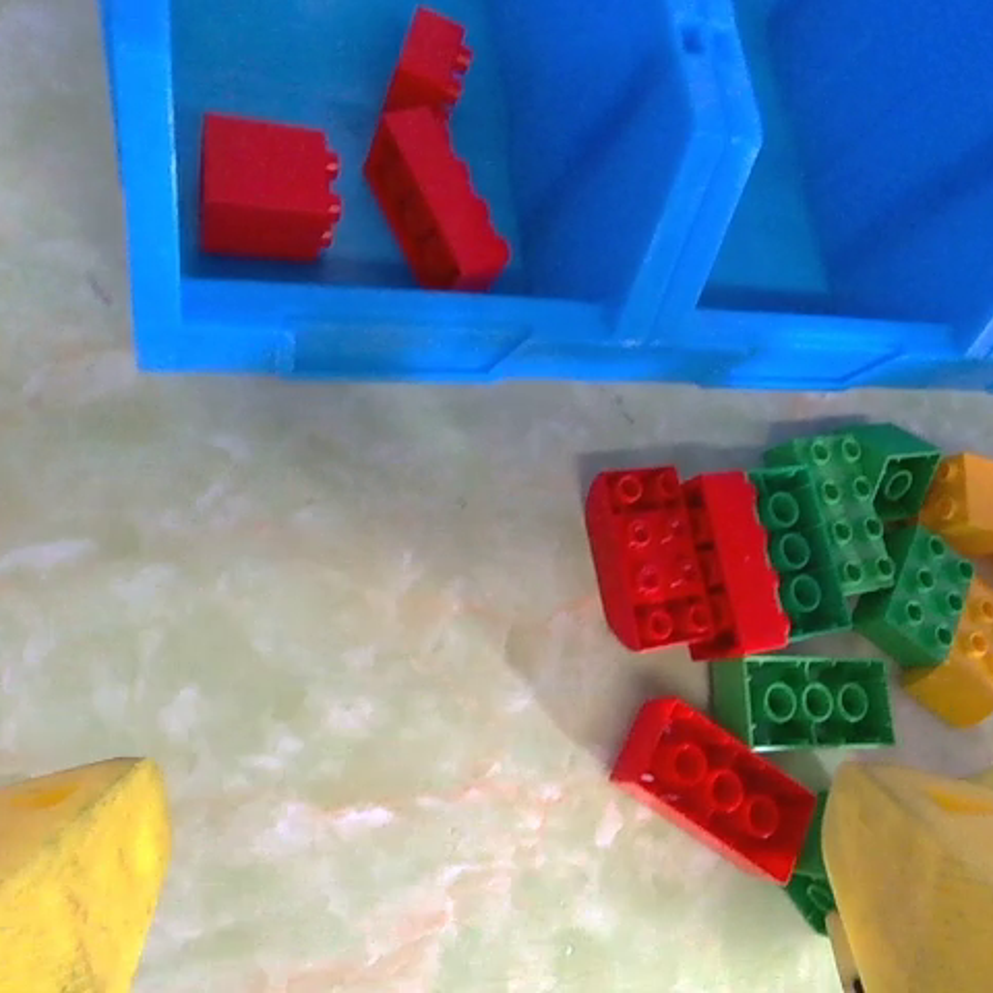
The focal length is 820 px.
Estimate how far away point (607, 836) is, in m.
0.271
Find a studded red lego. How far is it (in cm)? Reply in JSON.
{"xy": [447, 236], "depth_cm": 27.0}
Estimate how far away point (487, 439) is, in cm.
29.6
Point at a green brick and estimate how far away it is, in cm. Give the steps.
Location: (783, 702)
Endpoints: (799, 656), (803, 747)
Apparent span = √((803 − 799)² + (747 − 656)²) = 91 px
Real span ≈ 3.2 cm
Depth = focal length × real span ÷ apparent span = 820 × 3.2 ÷ 91 = 28.8 cm
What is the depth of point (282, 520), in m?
0.263
